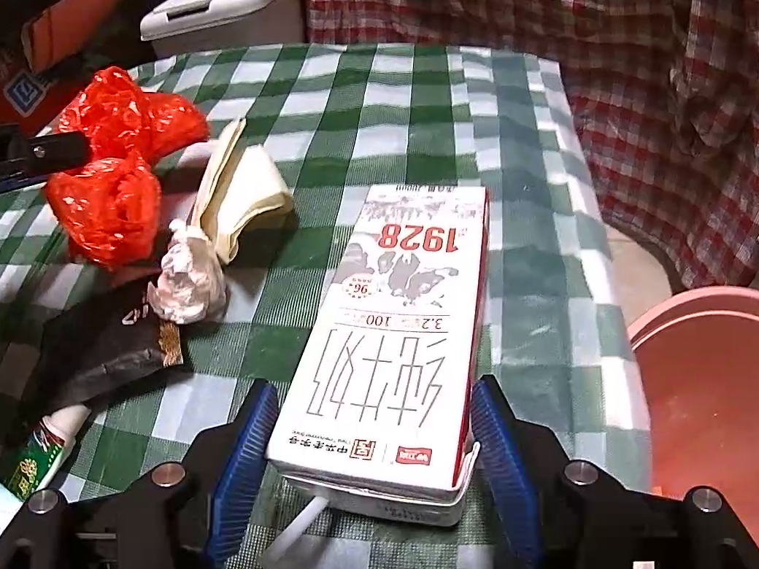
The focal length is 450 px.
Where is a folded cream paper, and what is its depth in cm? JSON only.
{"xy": [239, 189], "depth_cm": 20.2}
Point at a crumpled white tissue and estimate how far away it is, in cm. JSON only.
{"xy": [188, 280], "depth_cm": 17.6}
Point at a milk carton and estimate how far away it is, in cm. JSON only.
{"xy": [396, 327], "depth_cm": 12.1}
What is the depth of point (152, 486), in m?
0.07
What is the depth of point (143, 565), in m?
0.05
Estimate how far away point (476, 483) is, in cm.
13.7
